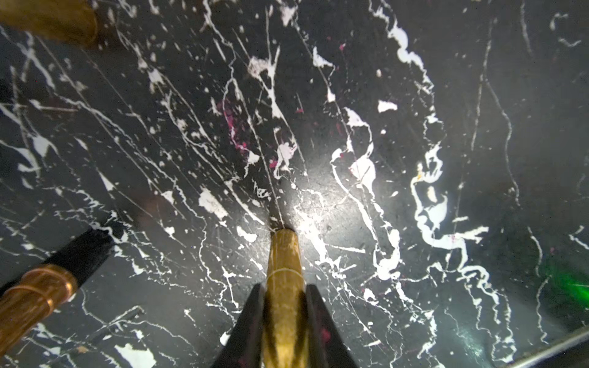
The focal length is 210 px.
the camera and the spot at (302, 44) less than 6 centimetres apart?
A: Yes
B: No
-> B
quick q: the spot at (292, 40) under 20 centimetres from the cam?
A: No
B: Yes
-> B
Tell me how far into the scene the spot at (340, 22) sits, measured from the camera.
A: 4.6 centimetres
B: 9.6 centimetres
-> B
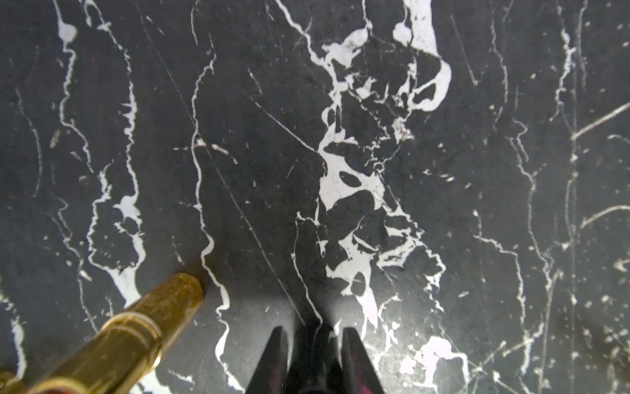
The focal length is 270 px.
the camera and the spot at (231, 289) less than 30 centimetres apart?
A: Yes
B: No
-> A
quick q: the spot at (537, 355) under 20 centimetres from the cam?
A: No
B: Yes
-> B
Tell me how far into the scene the spot at (165, 46) sits, measured from the camera.
A: 10.7 centimetres
B: 21.3 centimetres
-> A
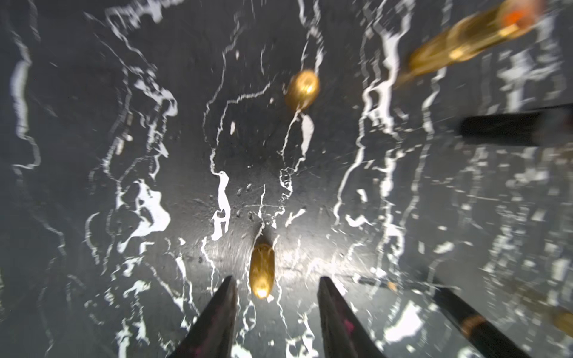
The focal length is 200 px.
the camera and the spot at (155, 310) less than 30 centimetres apart?
A: Yes
B: No
-> A
quick q: the spot at (108, 294) under 8 centimetres from the cam?
A: No
B: Yes
-> A
Tell me how far into the scene the spot at (500, 275) sits, measured from the camera.
A: 7.2 centimetres
B: 17.6 centimetres
C: 11.2 centimetres
-> B
